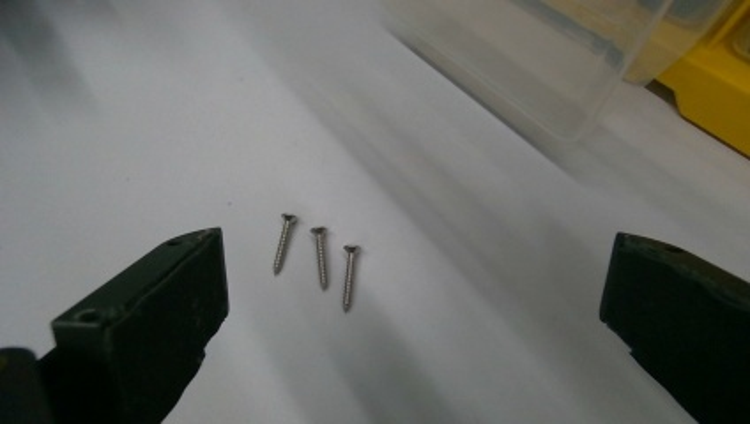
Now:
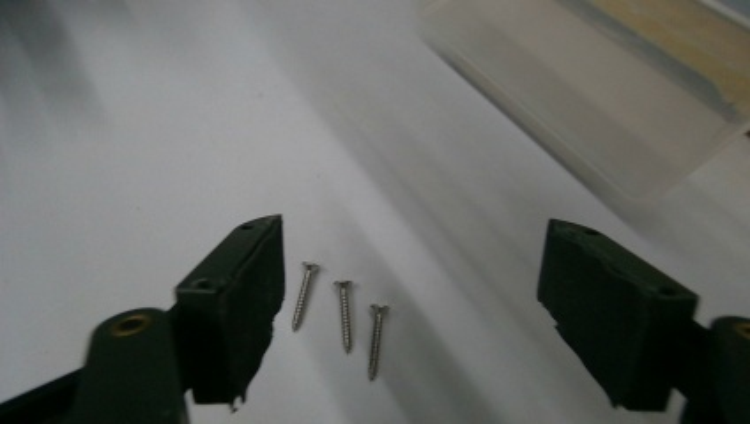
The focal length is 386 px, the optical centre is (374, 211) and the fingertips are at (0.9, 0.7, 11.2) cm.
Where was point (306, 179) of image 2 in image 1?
[284, 147]
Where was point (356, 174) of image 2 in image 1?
[329, 141]
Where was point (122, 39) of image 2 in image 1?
[110, 35]
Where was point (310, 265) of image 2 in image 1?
[289, 216]
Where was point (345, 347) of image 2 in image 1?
[322, 285]
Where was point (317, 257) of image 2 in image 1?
[294, 210]
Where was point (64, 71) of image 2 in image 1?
[53, 64]
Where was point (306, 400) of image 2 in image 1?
[288, 332]
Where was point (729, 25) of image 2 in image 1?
out of view
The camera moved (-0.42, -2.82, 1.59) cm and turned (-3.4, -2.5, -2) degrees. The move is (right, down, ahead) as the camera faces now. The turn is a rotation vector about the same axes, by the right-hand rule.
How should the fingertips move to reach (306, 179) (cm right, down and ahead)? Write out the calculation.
Same point in image 1: (284, 147)
Lens distortion: small
Without the rotation = (284, 147) rotated by (3.4, 2.5, 2) degrees = (303, 121)
Shift in y = 121 - 179 = -58 px
Pixels from centre = 121 - 211 = -90 px
Depth = (focal length * move down - pixels from centre * move ahead) / shift = (386 * (-2.82) - (-90) * 1.59) / (-58) = (-1088.52 - (-143.1)) / (-58) = -945.42 / (-58) = 16.3 cm
Right of the camera = (x - centre x) * depth / focal length = (306 - 374) * 16.3 / 386 = -2.9 cm
Down from the camera = (y - centre y) * depth / focal length = (179 - 211) * 16.3 / 386 = -1.4 cm
Offset = (right, down, depth) - fingertips = (-2.9, -1.4, 16.3) - (0.9, 0.7, 11.2) = (-3.8, -2.1, 5.1) cm
Is that point where the fingertips would close? no
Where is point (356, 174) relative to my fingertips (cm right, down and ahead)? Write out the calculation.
Same point in image 1: (329, 141)
Lens distortion: small
Without the rotation = (329, 141) rotated by (3.4, 2.5, 2) degrees = (348, 116)
Shift in y = 116 - 174 = -58 px
Pixels from centre = 116 - 211 = -95 px
Depth = (focal length * move down - pixels from centre * move ahead) / shift = (386 * (-2.82) - (-95) * 1.59) / (-58) = (-1088.52 - (-151.05)) / (-58) = -937.47 / (-58) = 16.2 cm
Right of the camera = (x - centre x) * depth / focal length = (356 - 374) * 16.2 / 386 = -0.8 cm
Down from the camera = (y - centre y) * depth / focal length = (174 - 211) * 16.2 / 386 = -1.6 cm
Offset = (right, down, depth) - fingertips = (-0.8, -1.6, 16.2) - (0.9, 0.7, 11.2) = (-1.7, -2.3, 5.0) cm
Is that point where the fingertips would close? no
